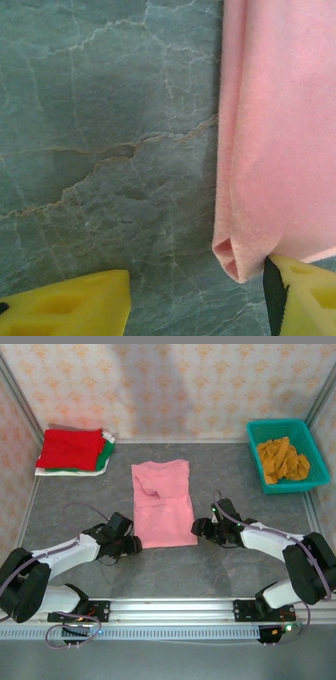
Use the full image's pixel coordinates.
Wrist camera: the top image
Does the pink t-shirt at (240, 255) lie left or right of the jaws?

right

